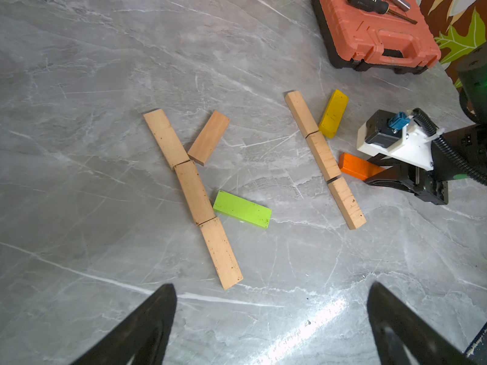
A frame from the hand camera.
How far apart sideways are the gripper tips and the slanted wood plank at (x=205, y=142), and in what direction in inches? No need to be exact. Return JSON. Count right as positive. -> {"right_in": -3}
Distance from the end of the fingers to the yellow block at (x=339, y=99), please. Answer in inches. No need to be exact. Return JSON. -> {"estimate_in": 14}
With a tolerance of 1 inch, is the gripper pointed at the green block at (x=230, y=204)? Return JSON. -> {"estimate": false}
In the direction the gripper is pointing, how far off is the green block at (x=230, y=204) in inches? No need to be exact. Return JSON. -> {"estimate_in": 6}
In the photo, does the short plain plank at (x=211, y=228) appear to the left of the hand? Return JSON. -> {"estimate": true}
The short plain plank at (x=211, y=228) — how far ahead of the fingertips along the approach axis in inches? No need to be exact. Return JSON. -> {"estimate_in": 5}
